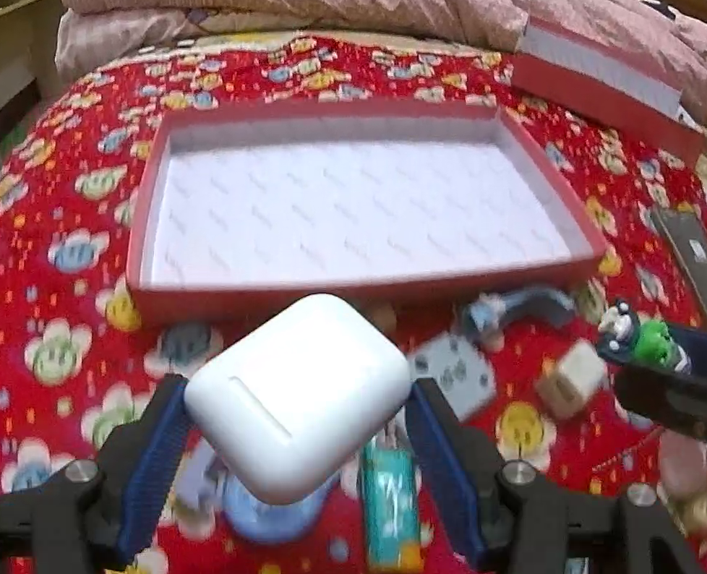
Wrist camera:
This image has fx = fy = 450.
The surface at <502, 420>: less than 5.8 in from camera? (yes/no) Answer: No.
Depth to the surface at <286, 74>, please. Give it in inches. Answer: 17.9 in.
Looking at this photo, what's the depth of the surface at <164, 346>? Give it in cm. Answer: 20.9 cm.
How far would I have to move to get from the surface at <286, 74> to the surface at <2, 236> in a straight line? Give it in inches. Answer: 13.7 in.
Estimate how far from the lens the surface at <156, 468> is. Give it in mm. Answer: 84 mm.
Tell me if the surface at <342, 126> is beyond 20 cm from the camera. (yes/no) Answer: Yes.
